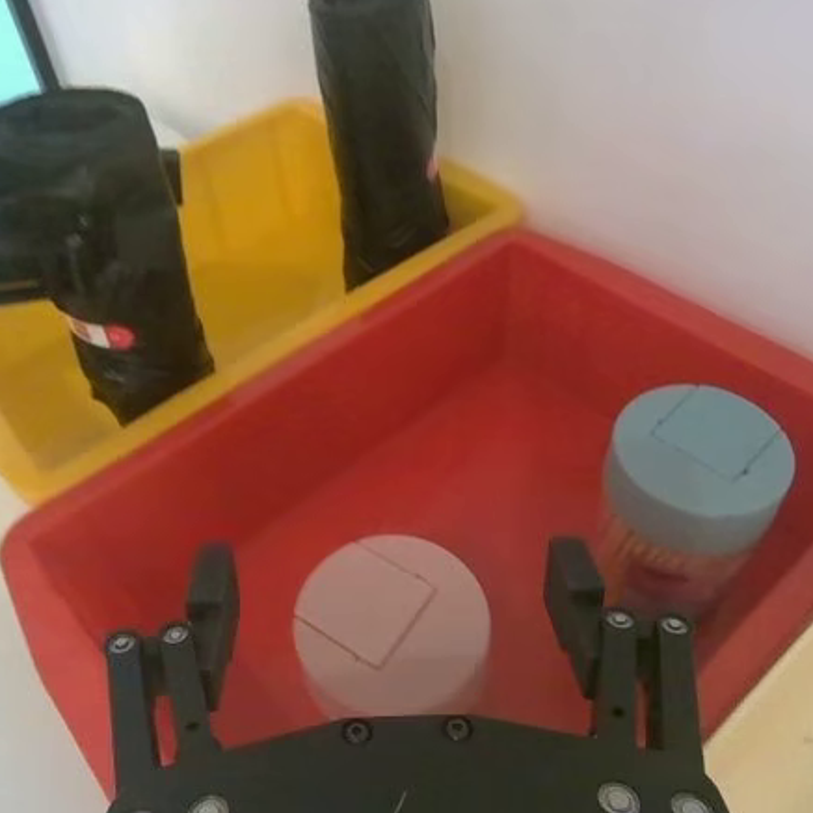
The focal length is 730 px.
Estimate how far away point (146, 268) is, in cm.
24.1
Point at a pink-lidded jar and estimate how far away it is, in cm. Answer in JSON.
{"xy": [386, 622], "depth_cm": 17.9}
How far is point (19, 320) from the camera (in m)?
0.379
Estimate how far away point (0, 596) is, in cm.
29.8
